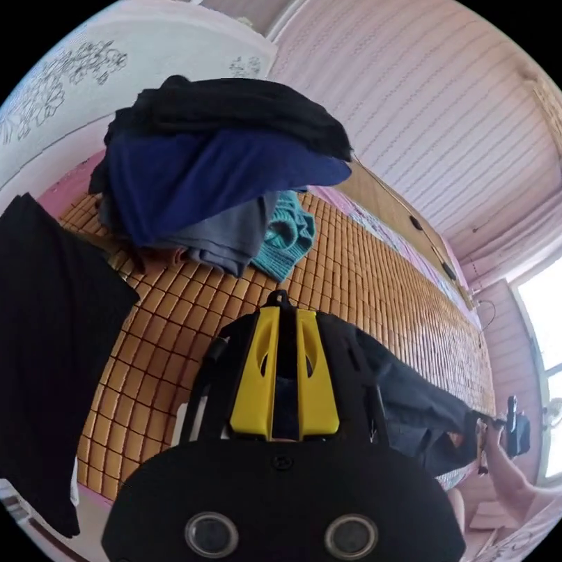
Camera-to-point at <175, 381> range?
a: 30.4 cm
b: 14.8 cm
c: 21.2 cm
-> c
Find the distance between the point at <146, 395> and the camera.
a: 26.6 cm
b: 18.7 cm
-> b
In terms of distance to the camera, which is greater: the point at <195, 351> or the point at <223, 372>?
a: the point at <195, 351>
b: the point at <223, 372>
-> a
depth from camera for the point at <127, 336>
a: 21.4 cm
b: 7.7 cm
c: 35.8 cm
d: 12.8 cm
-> a
